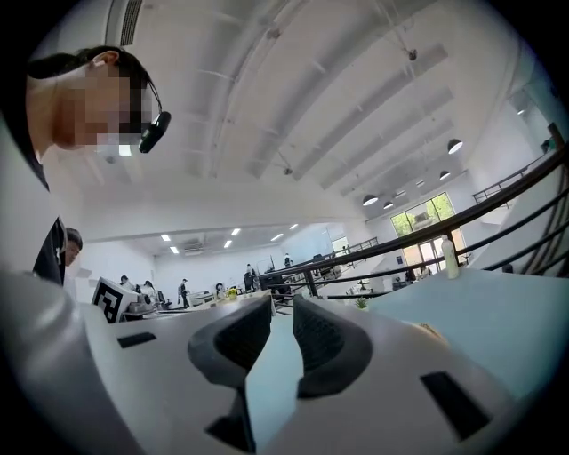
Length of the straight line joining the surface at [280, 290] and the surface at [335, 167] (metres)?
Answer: Approximately 4.40 m
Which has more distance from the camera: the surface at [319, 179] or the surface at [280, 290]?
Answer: The surface at [319, 179]
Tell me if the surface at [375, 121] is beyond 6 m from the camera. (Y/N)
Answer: N
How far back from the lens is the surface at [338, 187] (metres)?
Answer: Approximately 5.49 m
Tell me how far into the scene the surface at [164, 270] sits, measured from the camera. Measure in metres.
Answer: Approximately 4.02 m
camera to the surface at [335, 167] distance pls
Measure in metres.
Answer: Approximately 4.37 m
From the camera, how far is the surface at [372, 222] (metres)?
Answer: Approximately 5.86 m
